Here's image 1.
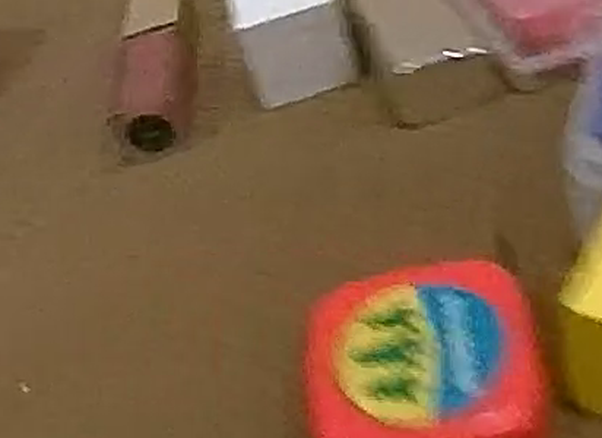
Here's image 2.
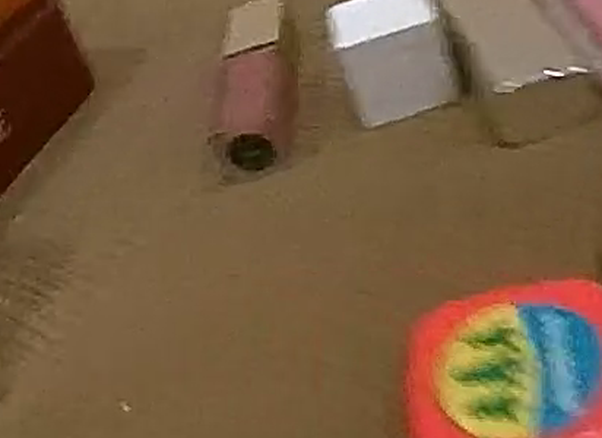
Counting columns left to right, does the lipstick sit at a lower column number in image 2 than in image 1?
no
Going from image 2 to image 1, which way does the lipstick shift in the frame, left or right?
left
